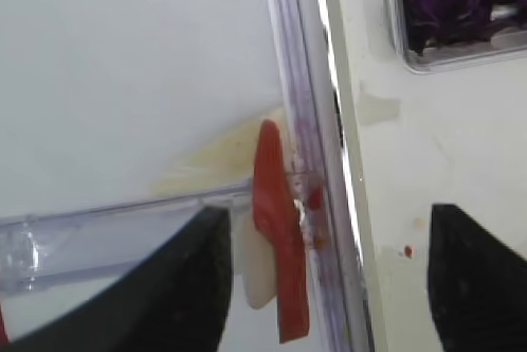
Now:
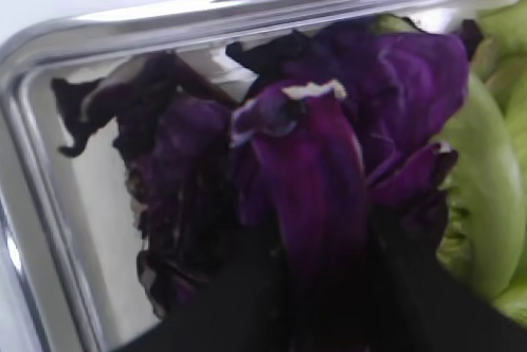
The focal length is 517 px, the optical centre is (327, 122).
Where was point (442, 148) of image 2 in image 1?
out of view
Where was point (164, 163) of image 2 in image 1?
out of view
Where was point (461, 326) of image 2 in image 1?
on the gripper
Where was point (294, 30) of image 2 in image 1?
out of view
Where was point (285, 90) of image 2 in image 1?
out of view
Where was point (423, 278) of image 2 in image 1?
on the gripper
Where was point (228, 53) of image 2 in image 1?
out of view
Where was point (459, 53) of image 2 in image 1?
out of view
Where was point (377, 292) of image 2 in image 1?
on the gripper
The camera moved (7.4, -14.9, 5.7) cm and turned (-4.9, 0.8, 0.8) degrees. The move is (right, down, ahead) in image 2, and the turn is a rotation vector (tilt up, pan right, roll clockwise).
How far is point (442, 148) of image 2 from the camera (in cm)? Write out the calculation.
Match in image 1: out of view, so can't triangulate
Depth by eye ≈ 13.8 cm
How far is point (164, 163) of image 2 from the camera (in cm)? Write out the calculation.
Match in image 1: out of view, so can't triangulate
Depth by eye ≈ 13.8 cm
